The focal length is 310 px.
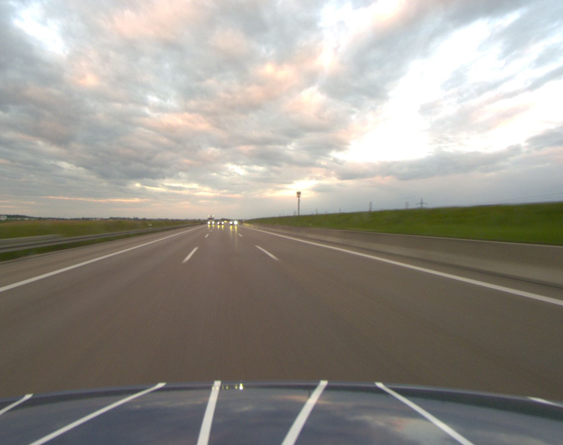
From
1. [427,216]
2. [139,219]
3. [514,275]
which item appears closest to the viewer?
[514,275]

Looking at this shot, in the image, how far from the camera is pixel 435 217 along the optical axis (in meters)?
49.5

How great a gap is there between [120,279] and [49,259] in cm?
753

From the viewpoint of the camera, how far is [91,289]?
7.11 m

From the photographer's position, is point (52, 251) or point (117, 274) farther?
point (52, 251)

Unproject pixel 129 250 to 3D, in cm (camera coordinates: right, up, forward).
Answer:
(-885, -163, 1674)

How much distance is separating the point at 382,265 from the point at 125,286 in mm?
8331

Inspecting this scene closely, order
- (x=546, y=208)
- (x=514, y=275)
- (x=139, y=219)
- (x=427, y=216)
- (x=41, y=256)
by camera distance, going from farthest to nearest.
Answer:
(x=427, y=216) > (x=139, y=219) > (x=546, y=208) > (x=41, y=256) > (x=514, y=275)

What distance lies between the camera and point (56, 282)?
7.89 meters

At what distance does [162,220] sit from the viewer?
64.9 meters

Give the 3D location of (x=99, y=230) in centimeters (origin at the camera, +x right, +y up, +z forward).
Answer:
(-1579, -74, 2464)

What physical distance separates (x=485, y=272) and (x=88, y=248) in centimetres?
1967

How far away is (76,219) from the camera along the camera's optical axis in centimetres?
2380

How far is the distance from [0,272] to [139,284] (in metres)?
6.19

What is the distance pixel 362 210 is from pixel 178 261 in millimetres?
67950

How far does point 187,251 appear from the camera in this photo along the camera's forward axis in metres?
16.4

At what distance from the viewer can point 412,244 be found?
12.7m

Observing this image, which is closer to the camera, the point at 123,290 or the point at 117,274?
the point at 123,290

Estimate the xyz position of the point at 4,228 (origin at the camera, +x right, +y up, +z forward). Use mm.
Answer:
(-15940, -329, 15294)

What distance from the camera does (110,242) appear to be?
22.2 meters

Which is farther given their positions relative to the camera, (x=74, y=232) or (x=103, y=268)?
(x=74, y=232)

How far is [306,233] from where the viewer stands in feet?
86.9

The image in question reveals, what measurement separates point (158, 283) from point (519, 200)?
147 feet
